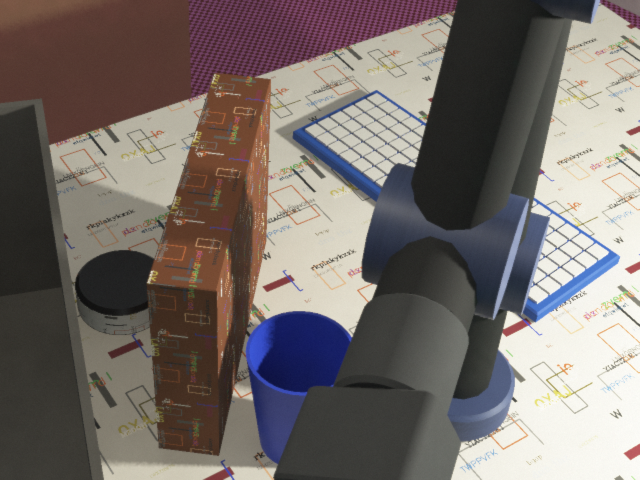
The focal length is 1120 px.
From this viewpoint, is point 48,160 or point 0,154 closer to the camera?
point 48,160

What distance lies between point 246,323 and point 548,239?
326mm

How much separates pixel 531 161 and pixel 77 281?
1.577ft

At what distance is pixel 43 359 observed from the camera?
1010 mm

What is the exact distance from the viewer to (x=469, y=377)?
0.942 meters

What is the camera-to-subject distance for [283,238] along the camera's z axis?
1146 mm

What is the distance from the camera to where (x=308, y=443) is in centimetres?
60.0

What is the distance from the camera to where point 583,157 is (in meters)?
1.269

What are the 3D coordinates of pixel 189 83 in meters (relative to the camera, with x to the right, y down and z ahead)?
(-0.283, -0.339, 2.434)

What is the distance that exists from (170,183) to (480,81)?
629 millimetres

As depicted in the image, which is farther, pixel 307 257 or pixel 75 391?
pixel 307 257

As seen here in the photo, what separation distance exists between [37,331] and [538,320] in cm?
47.2

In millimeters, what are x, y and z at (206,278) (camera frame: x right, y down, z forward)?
(-83, 28, 818)

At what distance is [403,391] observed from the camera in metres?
0.601

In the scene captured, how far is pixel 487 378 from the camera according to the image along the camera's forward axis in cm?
95.9

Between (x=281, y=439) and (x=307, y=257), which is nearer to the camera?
(x=281, y=439)

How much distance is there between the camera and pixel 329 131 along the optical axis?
49.27 inches

